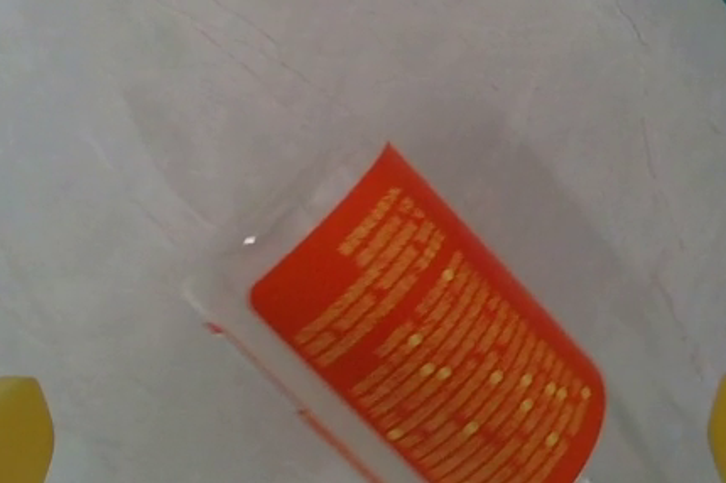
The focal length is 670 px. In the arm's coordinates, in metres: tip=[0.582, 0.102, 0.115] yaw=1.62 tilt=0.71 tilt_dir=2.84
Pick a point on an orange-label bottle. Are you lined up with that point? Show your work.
Orange-label bottle: pixel (428, 370)
Spot straight below the gripper: (324, 380)
Gap right in the image: about 0.020 m
Gap up in the image: about 0.002 m
Image right, in the arm's axes = (cos(yaw), sin(yaw)) = (cos(1.62), sin(1.62)) = (-0.049, 0.999)
Image up, in the arm's axes = (-sin(yaw), cos(yaw)) = (-0.999, -0.049)
Move = gap right * image right + gap up * image up = 0.020 * (-0.049, 0.999) + 0.002 * (-0.999, -0.049) = (-0.003, 0.020) m
Goal = tip + move = (0.582, 0.102) + (-0.003, 0.020) = (0.579, 0.122) m
Length of the move = sqrt((-0.003)^2 + 0.020^2) = 0.02022 m
Lined up (within 0.02 m)? 0.02022 >= 0.02, so no
